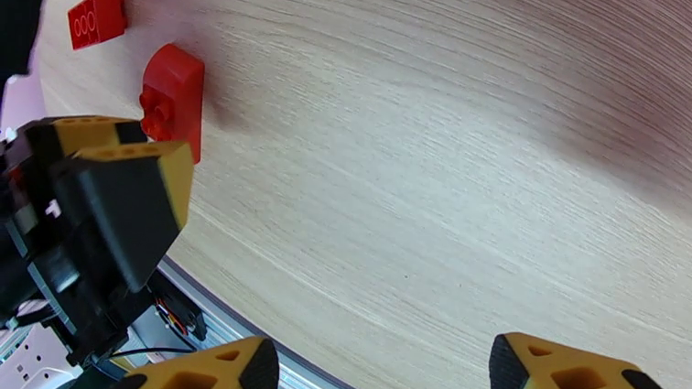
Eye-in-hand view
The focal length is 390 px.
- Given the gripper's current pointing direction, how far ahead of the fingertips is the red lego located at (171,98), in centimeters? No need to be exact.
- Looks like 10 centimeters.
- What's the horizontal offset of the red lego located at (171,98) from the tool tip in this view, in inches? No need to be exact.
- Close to 4 inches left.
